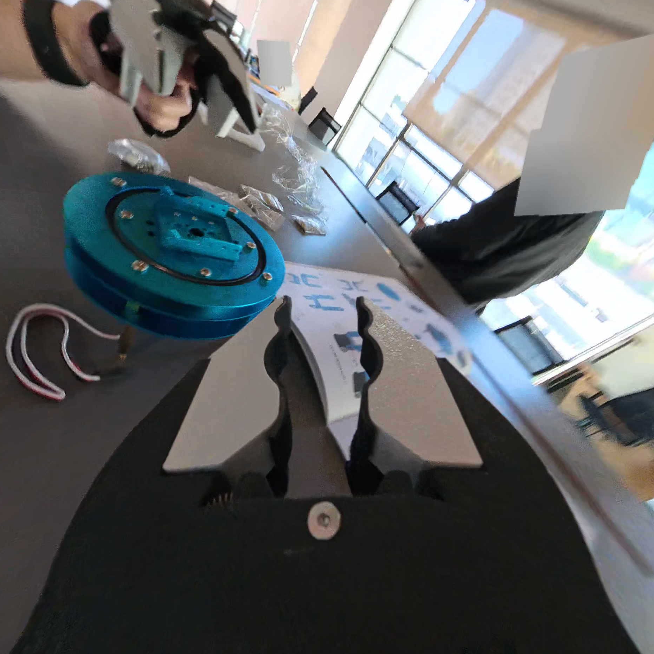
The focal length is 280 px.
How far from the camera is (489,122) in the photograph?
323.0 cm

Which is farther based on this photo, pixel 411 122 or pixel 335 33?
pixel 335 33

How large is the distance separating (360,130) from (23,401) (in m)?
5.667

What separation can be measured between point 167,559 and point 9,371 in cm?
17.2

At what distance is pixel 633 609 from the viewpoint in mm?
277

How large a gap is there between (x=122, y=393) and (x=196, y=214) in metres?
0.118

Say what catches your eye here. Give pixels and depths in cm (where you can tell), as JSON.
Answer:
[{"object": "booklet", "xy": [357, 315]}, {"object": "assembly", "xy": [167, 256], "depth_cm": 15.0}, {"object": "dark sleeve", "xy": [503, 248], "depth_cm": 84.7}]

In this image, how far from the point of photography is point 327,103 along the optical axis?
470.3cm

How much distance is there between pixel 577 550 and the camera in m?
0.050

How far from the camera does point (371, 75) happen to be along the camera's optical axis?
4.383 meters

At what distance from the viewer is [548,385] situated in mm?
2919

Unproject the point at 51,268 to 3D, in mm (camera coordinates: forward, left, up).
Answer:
(193, 187, 41)

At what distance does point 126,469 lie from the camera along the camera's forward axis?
0.207 feet

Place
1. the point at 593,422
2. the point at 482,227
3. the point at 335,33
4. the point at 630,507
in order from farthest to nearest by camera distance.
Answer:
the point at 335,33 → the point at 593,422 → the point at 482,227 → the point at 630,507

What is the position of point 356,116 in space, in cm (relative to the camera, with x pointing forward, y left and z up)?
(472.4, -49.5, 357.2)

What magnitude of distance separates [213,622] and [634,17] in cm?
409.8

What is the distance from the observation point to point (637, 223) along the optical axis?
2442 millimetres

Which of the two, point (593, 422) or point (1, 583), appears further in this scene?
point (593, 422)
